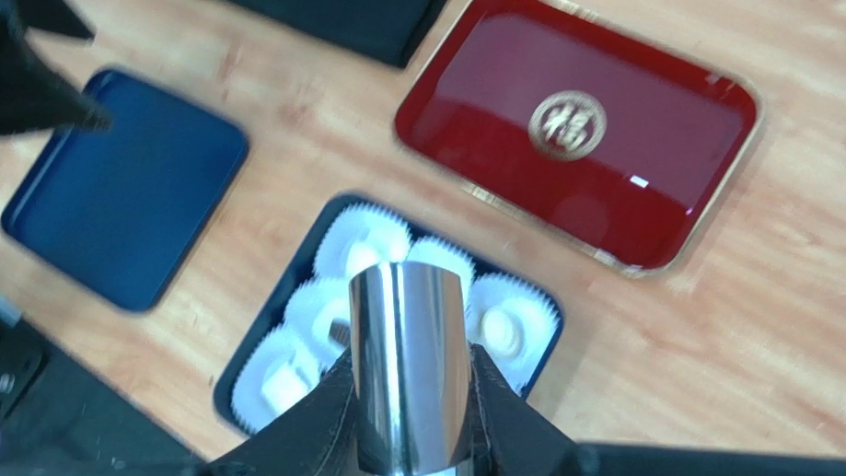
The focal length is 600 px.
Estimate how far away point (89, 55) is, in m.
0.57
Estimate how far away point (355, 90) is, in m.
0.50
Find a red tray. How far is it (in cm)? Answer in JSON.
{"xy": [589, 130], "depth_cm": 45.3}
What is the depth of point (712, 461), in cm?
3.4
